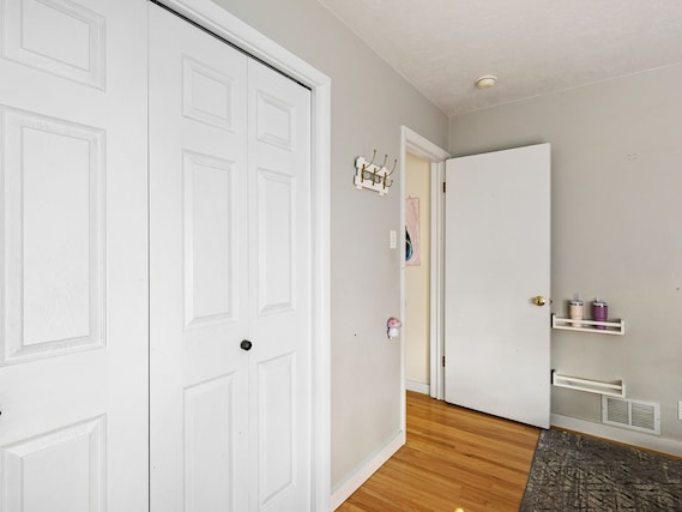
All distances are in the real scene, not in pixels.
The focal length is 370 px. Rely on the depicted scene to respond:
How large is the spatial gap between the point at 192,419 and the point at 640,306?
8.95ft

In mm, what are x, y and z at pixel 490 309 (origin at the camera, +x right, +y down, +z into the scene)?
(1148, 414, 2823)

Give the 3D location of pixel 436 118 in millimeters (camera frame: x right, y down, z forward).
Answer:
(765, -1099, 2941)

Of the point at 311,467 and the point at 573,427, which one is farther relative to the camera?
the point at 573,427

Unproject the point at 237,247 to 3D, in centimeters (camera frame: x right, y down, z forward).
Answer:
(-38, -3, 136)

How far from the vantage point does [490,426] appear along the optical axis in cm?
269

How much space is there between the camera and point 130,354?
1068mm

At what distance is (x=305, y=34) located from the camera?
1633mm

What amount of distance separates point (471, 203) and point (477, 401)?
155 cm

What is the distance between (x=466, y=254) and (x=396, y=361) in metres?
1.10

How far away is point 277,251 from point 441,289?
1967 millimetres

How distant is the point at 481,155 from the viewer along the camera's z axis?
2866 millimetres

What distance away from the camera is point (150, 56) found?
111 cm

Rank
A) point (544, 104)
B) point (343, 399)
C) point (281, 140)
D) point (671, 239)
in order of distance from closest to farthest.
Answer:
1. point (281, 140)
2. point (343, 399)
3. point (671, 239)
4. point (544, 104)

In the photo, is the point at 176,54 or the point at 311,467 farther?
the point at 311,467

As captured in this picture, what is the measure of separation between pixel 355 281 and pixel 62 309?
1.29 metres

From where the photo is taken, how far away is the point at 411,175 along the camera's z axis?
345 cm

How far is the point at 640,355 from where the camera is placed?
2.40 m

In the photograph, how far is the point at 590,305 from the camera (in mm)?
2568

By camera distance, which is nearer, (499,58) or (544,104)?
(499,58)

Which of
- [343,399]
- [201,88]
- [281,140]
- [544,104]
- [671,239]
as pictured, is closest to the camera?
[201,88]

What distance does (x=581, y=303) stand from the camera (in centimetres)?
257

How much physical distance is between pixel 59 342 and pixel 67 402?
16 cm
